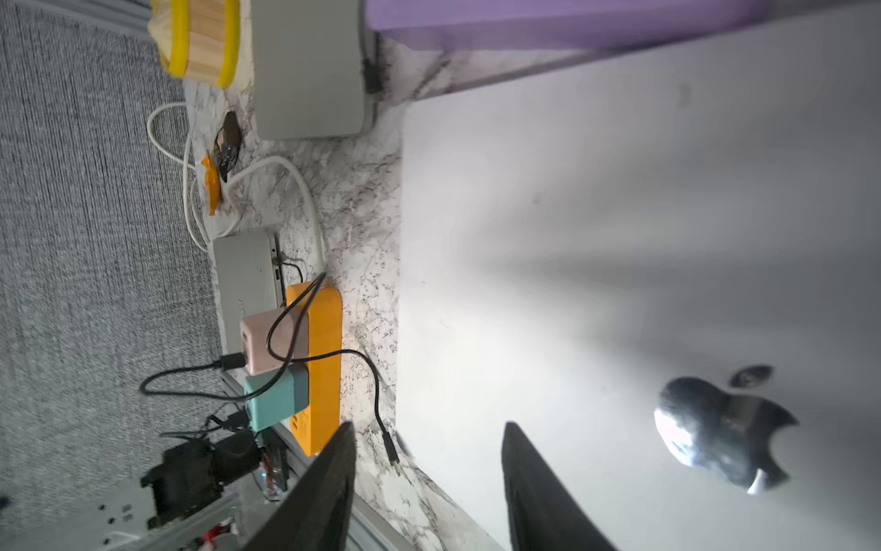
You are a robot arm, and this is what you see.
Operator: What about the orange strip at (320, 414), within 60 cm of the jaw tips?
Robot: yes
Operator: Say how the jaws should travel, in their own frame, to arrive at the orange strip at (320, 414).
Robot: left by 10.7 cm; down by 16.0 cm; forward by 14.2 cm
